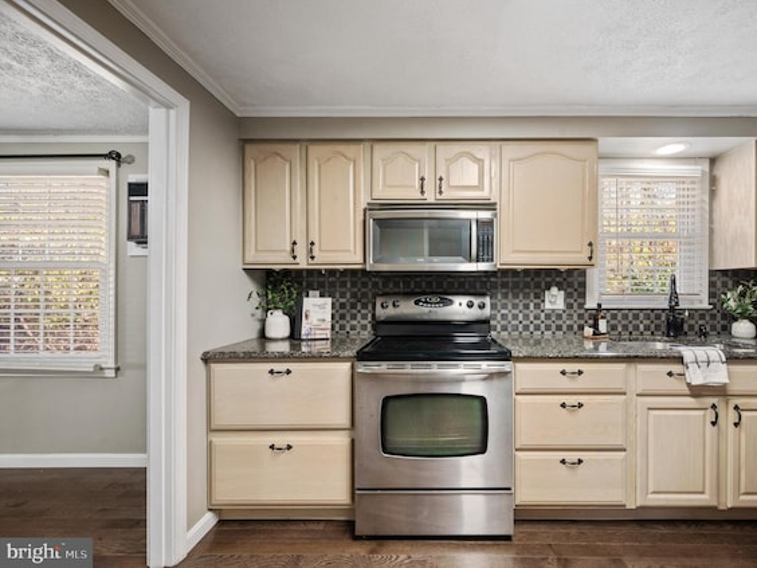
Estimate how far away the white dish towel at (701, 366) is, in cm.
216.6
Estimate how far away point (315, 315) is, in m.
2.73
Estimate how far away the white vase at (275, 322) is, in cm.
266.0
